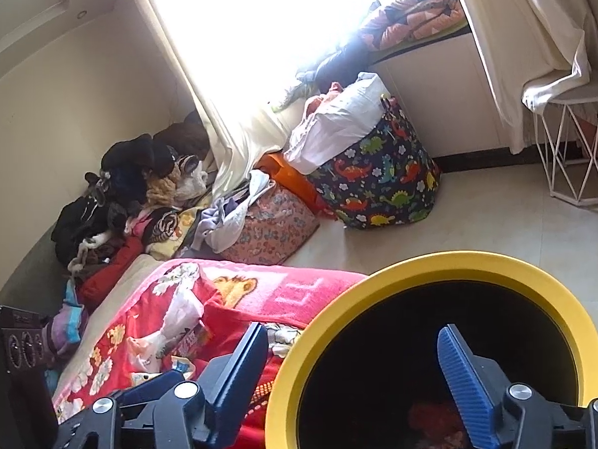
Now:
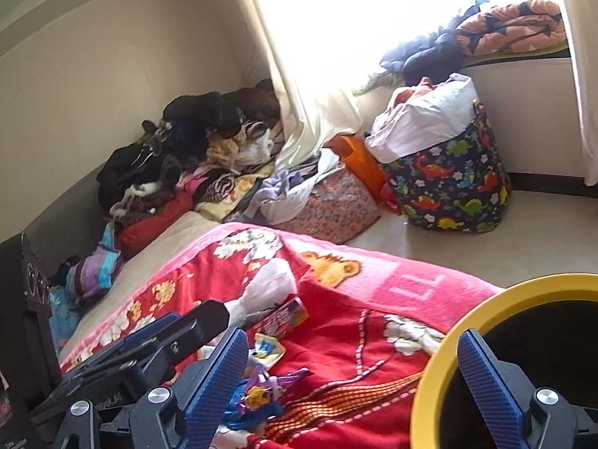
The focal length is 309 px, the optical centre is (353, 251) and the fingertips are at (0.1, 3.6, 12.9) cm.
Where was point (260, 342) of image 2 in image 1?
[176, 363]
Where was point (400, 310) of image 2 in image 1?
[279, 317]
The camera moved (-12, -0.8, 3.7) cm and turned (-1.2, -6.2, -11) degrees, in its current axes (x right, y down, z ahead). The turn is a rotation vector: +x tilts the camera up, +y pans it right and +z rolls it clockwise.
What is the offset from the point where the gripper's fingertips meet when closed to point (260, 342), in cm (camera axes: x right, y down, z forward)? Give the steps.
Same point in image 1: (176, 363)
Lens distortion: too large to triangulate
Depth ≈ 34.9 cm
Right of the camera ≈ -11.1 cm
Down from the camera ≈ 10.9 cm
Offset = (right, down, depth) - fingertips = (-11.1, 10.9, 34.9) - (0.1, 3.6, 12.9) = (-11.2, 7.3, 22.0) cm
Would the fingertips close on that exact spot? no
